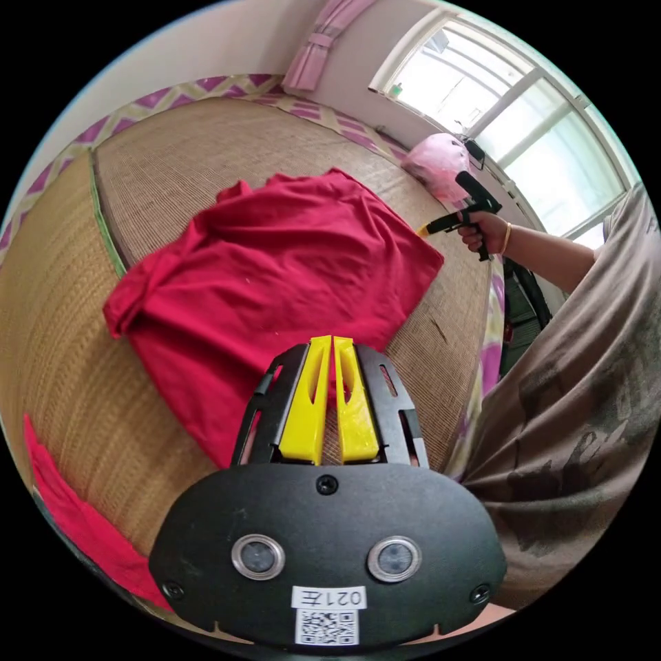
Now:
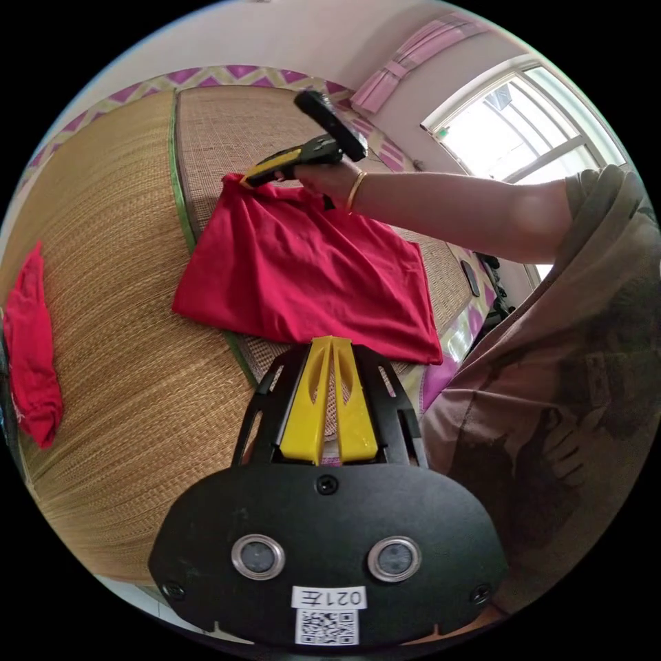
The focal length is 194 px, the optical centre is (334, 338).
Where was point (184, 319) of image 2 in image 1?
hidden
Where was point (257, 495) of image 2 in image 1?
on the gripper
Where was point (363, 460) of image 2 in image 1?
on the gripper
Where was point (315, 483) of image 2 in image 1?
on the gripper
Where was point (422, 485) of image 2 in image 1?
on the gripper
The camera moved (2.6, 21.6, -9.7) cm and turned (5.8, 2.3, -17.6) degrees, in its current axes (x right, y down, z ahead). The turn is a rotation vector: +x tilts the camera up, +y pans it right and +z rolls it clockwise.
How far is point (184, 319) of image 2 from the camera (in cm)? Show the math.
Same point in image 1: hidden, so can't triangulate
Depth by eye ≈ 27.9 cm
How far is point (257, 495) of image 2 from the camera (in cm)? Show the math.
Same point in image 1: it moves with the camera, so can't triangulate
Depth by eye ≈ 4.2 cm
